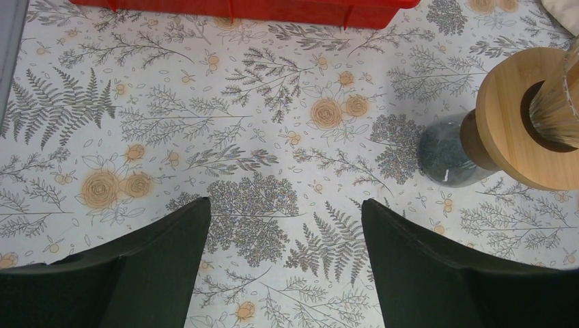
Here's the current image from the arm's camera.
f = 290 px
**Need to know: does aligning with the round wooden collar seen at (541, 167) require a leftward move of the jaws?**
No.

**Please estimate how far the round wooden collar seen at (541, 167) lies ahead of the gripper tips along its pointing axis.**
About 63 millimetres.

